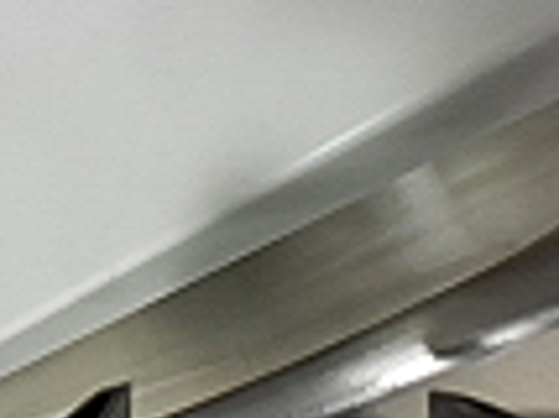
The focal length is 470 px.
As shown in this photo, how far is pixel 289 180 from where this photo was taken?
0.115m

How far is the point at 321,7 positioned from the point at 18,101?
0.092 meters

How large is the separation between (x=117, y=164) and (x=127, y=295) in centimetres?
3.9

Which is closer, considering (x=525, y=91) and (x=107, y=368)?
(x=525, y=91)

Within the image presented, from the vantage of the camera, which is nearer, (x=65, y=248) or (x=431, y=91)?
(x=431, y=91)

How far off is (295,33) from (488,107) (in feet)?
0.155

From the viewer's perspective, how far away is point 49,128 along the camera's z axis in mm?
131

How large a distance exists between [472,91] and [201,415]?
0.383 feet

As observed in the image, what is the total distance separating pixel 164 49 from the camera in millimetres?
122

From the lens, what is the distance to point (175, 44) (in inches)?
4.79

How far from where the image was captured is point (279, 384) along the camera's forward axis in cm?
13.2

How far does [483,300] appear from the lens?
117 millimetres

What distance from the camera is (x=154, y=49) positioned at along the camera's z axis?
0.123m

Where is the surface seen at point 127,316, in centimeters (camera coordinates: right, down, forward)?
(-5.0, 3.6, 15.2)

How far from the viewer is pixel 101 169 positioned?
0.414 feet

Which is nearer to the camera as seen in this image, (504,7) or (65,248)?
(504,7)

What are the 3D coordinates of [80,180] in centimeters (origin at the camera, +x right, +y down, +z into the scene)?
(-5.6, -0.8, 12.8)

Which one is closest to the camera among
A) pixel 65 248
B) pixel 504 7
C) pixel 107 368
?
pixel 504 7

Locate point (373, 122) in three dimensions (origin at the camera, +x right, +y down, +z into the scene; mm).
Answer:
(21, -20, 110)

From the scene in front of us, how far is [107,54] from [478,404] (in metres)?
0.124

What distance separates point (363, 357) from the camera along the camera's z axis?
0.410 feet

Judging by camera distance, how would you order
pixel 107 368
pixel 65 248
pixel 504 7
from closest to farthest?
pixel 504 7, pixel 65 248, pixel 107 368

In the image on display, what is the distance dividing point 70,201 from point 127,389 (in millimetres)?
55
